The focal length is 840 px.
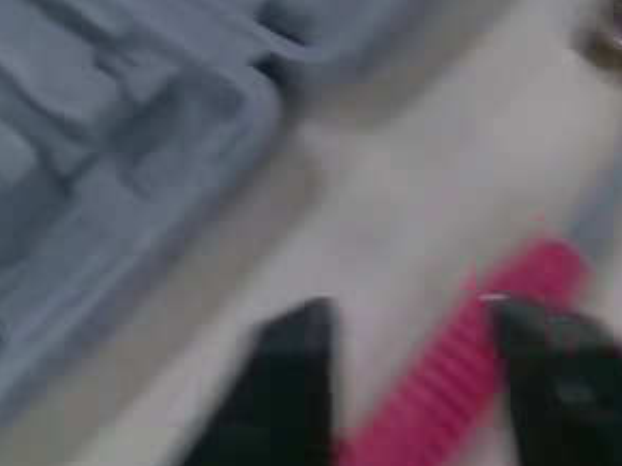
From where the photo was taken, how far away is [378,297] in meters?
0.210

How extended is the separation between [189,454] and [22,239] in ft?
0.503

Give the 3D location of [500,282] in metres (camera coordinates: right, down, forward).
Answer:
(0.045, 0.012, 0.198)

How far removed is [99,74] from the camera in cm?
23.7

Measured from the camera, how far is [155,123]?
0.229 metres

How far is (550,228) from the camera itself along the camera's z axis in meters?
0.215

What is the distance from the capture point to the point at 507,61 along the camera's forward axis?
24.3 centimetres

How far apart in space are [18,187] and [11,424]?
0.192 ft

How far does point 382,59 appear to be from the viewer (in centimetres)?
24.5

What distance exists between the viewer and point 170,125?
0.230 meters

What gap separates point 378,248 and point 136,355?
2.60 inches

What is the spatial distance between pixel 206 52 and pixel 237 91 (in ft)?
0.045

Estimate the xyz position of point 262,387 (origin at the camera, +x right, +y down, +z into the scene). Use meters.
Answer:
(-0.005, 0.015, 0.080)

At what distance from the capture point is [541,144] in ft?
0.747

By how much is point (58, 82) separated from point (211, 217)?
60 millimetres

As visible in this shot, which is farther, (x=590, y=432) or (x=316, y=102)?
(x=316, y=102)

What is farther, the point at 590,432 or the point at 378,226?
the point at 378,226

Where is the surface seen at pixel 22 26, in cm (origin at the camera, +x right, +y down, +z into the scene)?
(-8.3, -5.9, 24.7)

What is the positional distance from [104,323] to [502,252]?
101 mm

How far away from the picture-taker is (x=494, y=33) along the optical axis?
0.813ft

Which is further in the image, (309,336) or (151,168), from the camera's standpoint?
(151,168)
